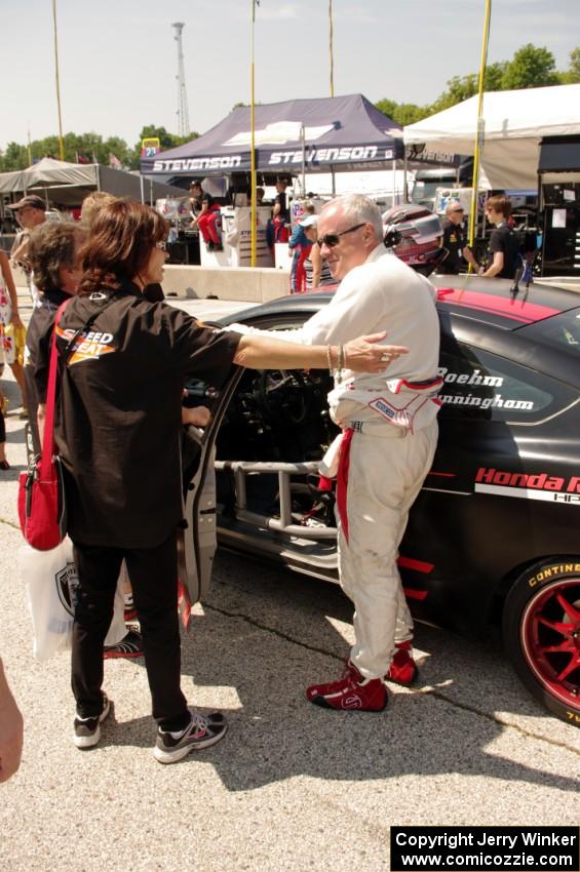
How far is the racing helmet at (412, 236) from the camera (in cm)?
341.5
